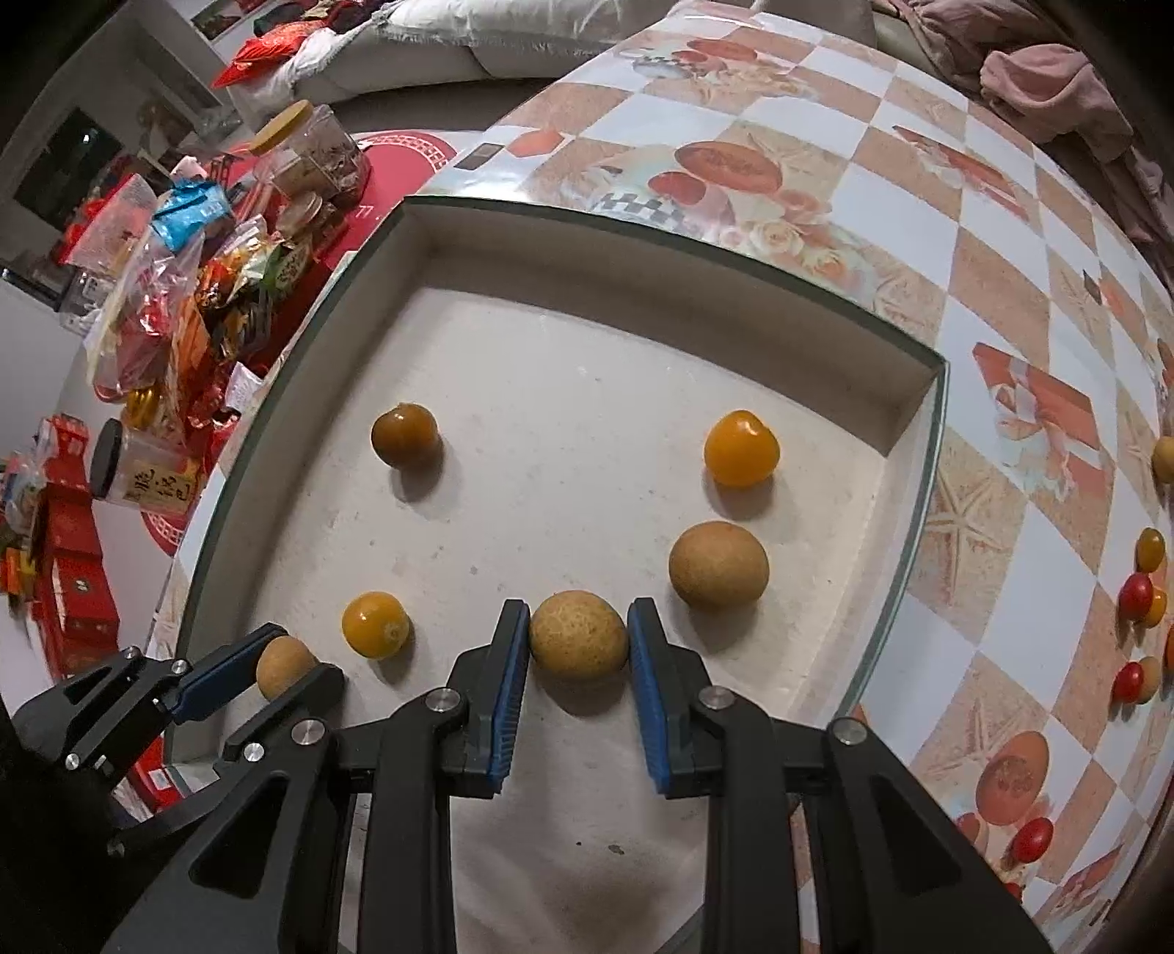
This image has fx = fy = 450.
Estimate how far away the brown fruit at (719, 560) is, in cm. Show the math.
Real span ≈ 2.2 cm
Endpoints: (719, 521), (719, 609)
Span in pixels = 609 - 521 = 88 px
Distance from the camera = focal length · real span / span in pixels = 450 · 2.2 / 88 = 11.3 cm
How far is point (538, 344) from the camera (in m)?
0.15
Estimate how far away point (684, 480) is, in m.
0.13
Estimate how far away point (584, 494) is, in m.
0.14
